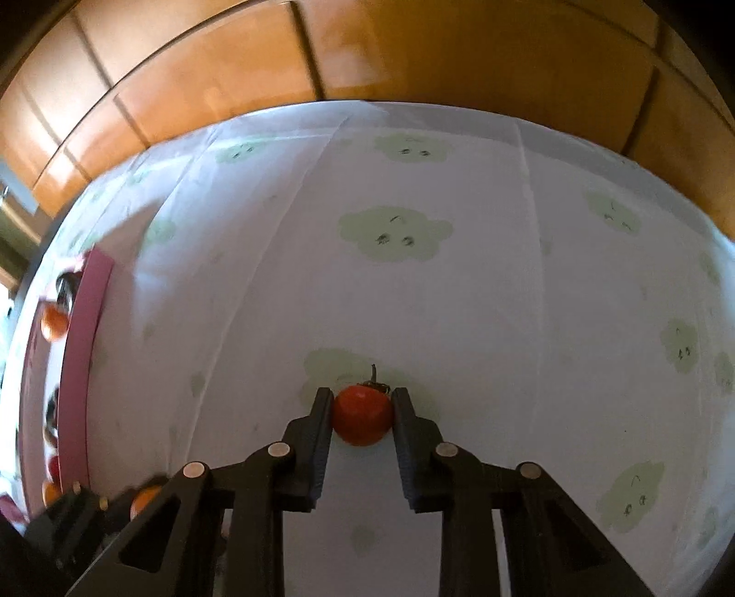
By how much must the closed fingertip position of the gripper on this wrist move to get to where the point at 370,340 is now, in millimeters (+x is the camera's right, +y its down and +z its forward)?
(4, -27, 10)

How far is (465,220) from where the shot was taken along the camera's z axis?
160mm

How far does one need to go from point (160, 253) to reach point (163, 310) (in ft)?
0.20

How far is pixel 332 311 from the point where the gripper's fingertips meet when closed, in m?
0.05

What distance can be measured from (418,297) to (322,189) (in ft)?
0.35

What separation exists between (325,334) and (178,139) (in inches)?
16.39

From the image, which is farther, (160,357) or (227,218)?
(227,218)

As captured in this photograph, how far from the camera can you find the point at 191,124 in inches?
12.00

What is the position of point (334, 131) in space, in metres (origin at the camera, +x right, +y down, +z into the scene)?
(-0.025, -0.174, 0.216)

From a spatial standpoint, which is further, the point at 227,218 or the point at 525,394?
the point at 227,218

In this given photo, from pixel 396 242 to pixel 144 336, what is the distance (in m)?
0.18

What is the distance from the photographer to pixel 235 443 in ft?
0.41

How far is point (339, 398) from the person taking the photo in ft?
0.36

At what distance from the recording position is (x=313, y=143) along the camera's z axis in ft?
0.69

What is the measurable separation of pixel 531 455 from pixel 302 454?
0.346 ft

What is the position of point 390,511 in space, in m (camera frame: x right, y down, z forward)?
(0.013, 0.086, 0.105)

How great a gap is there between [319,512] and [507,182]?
0.774ft

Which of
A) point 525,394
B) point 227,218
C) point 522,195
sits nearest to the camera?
point 525,394

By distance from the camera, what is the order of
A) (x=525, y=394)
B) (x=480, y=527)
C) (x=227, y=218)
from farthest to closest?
(x=227, y=218) > (x=525, y=394) > (x=480, y=527)

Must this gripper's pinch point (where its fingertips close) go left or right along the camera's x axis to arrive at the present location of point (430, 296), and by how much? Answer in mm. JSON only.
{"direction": "right", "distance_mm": 35}

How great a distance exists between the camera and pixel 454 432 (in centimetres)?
11.6

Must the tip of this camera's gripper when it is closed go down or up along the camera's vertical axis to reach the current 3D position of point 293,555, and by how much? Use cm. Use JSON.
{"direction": "down", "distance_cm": 7.7}

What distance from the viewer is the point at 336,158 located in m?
0.20

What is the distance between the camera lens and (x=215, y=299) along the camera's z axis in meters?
0.16

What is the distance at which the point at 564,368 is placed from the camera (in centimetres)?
11.8

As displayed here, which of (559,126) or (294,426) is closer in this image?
(294,426)

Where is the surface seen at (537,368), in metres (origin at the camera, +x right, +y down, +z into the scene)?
(0.088, 0.024, 0.121)
